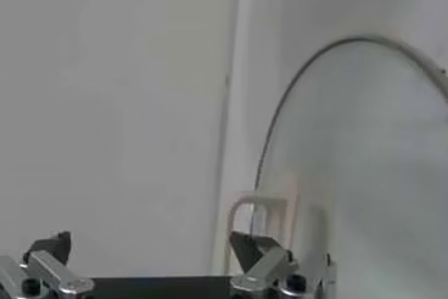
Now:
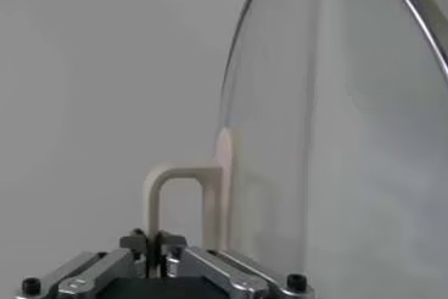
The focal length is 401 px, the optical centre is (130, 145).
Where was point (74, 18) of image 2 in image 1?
[15, 53]
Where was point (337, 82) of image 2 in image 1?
[237, 132]
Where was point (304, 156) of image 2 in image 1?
[215, 195]
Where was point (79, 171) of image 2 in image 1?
[9, 193]
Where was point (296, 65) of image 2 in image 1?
[211, 112]
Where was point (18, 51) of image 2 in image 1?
out of view
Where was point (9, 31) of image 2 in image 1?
out of view
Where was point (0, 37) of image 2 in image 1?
out of view
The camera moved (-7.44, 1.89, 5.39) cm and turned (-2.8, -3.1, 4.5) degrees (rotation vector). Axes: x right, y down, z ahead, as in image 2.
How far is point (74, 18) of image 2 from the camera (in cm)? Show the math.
Match in image 1: (15, 53)
Lens distortion: small
Corrected for the turn = (15, 53) rotated by (2.8, 3.1, -4.5) degrees = (29, 42)
Parallax in x = 29 - 74 = -45 px
Pixels from centre = 29 - 130 = -101 px
Depth = (focal length * move right - pixels from centre * move ahead) / parallax = (401 * (-7.44) - (-101) * 5.39) / (-45) = (-2983.44 - (-544.39)) / (-45) = -2439.05 / (-45) = 54.2 cm
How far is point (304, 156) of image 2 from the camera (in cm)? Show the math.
Match in image 1: (215, 195)
Lens distortion: small
Corrected for the turn = (215, 195) rotated by (2.8, 3.1, -4.5) degrees = (240, 168)
Parallax in x = 240 - 304 = -64 px
Pixels from centre = 240 - 130 = 110 px
Depth = (focal length * move right - pixels from centre * move ahead) / parallax = (401 * (-7.44) - 110 * 5.39) / (-64) = (-2983.44 - 592.9) / (-64) = -3576.34 / (-64) = 55.9 cm
